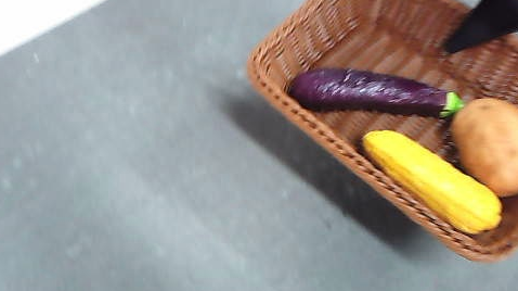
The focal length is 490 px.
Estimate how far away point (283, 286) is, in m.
0.506
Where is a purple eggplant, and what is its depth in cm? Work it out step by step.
Pixel: (368, 91)
Edge pixels: (287, 88), (447, 96)
Apparent span = sqrt((447 - 287)**2 + (96 - 88)**2) = 160 px
True span ~ 16.5 cm
Depth = focal length * true span / apparent span = 490 * 16.5 / 160 = 50.5 cm
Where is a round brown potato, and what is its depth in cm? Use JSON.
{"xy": [495, 144], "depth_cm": 45.4}
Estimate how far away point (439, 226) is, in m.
0.433
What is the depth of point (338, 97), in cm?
52.4
